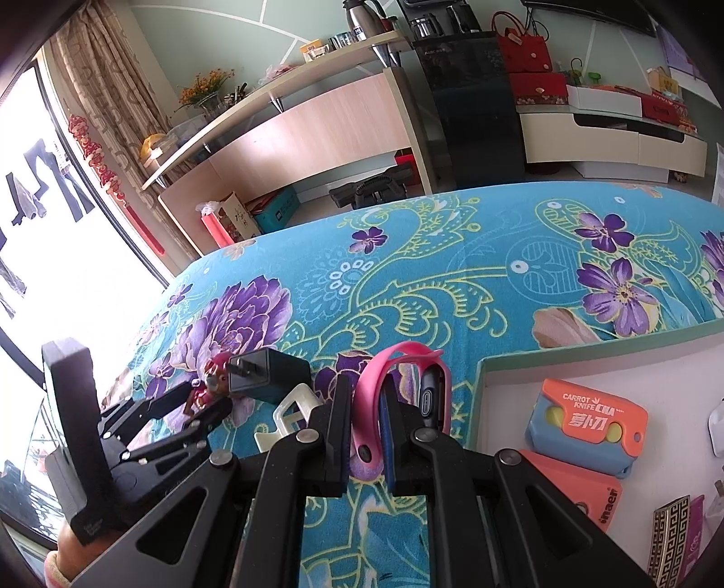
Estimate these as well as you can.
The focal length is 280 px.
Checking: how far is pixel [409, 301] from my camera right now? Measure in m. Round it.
It's roughly 0.22 m from the lens.
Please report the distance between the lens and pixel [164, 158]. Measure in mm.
Close to 985 mm.
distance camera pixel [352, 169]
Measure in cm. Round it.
Roughly 144 cm.
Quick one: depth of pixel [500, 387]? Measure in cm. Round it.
It's 15 cm away.
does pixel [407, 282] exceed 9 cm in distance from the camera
Yes.
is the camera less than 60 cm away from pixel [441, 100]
No.
